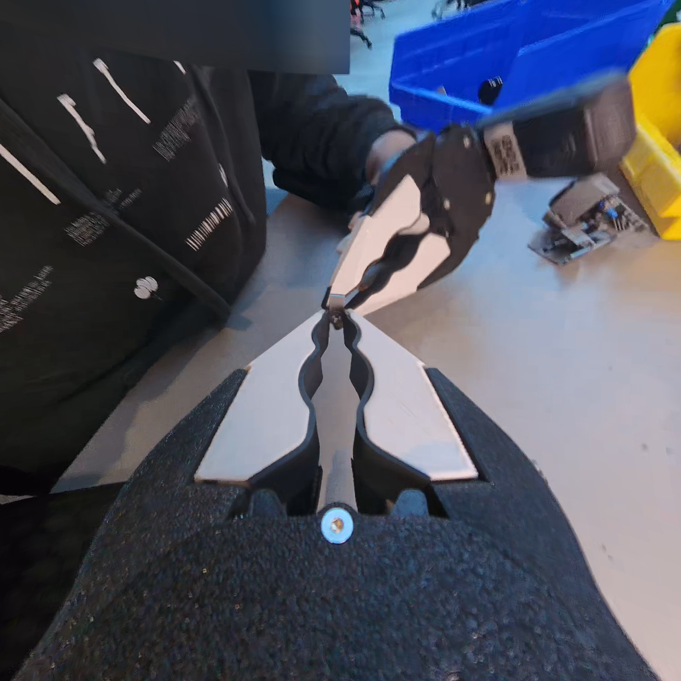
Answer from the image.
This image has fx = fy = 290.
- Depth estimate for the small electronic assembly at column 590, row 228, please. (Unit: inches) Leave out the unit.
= 10.4
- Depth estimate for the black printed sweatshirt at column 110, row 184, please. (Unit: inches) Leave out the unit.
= 6.7
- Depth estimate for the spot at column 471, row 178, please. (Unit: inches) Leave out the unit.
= 8.1
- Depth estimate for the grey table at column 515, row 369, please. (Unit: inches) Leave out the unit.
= 8.2
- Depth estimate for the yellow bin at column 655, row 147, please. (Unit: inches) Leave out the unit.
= 10.2
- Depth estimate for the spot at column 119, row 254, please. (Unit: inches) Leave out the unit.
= 7.4
